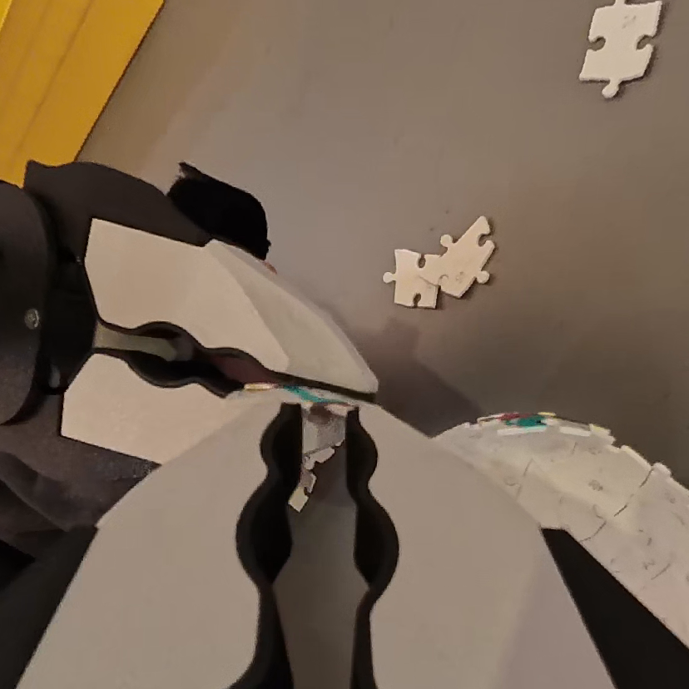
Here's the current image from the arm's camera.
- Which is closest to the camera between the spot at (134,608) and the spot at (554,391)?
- Looks like the spot at (134,608).
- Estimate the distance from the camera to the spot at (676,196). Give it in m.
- That's 0.273 m.
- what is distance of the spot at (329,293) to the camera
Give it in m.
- About 0.398 m from the camera.
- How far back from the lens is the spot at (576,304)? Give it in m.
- 0.292 m or so.
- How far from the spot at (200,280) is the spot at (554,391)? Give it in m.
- ~0.177 m
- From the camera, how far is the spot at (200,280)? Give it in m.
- The depth is 0.175 m.
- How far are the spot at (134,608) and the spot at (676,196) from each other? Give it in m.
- Straight line: 0.262 m.
